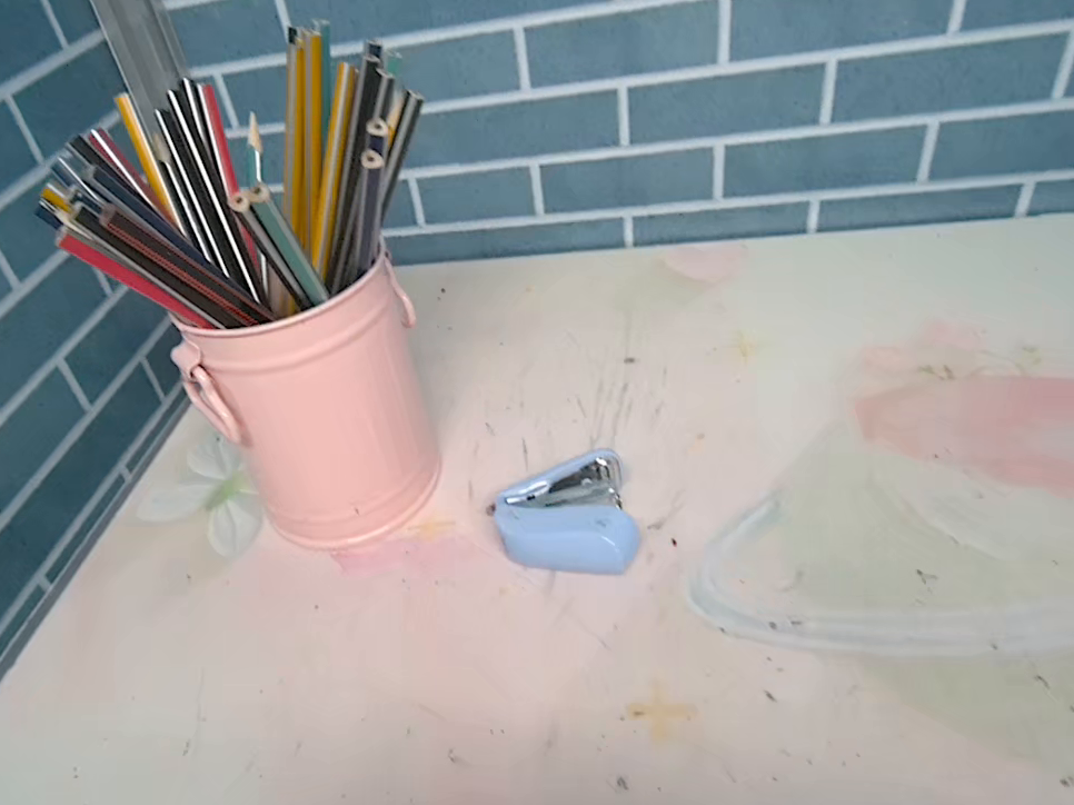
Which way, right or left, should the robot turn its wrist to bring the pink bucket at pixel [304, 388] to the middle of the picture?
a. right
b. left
b. left
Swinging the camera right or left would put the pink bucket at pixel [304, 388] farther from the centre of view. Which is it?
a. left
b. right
b. right
